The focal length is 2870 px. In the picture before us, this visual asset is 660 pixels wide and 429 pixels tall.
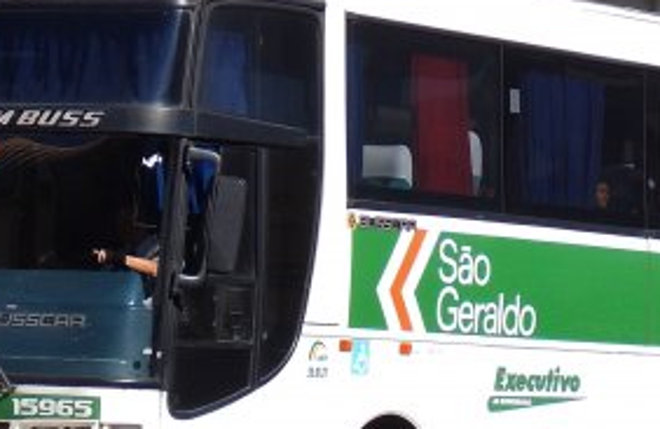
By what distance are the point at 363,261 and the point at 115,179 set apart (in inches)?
67.7

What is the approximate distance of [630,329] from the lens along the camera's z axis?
18.4m

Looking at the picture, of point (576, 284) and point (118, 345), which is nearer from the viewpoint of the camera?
point (118, 345)

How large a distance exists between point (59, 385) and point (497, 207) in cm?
354

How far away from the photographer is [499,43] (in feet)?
56.9

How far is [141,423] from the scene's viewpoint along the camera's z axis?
575 inches

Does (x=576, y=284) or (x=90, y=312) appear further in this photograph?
(x=576, y=284)

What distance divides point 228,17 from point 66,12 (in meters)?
0.87

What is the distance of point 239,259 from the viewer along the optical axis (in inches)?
601

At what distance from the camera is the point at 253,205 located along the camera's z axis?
605 inches

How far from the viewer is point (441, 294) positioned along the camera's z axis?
16640 millimetres

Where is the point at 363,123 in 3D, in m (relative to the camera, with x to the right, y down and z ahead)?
(0.19, -0.51, 16.04)

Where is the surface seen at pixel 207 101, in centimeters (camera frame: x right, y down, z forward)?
(-64, -59, 1511)

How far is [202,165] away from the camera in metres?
15.0

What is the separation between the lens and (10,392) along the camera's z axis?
1474 cm

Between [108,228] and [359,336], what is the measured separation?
1.85 m

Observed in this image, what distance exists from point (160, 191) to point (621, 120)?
177 inches

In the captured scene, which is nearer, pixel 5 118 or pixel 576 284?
pixel 5 118

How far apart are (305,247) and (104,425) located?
1671 mm

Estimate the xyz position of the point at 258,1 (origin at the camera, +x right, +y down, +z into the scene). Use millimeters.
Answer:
(-384, -1147, 15495)

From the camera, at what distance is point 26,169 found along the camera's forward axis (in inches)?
593
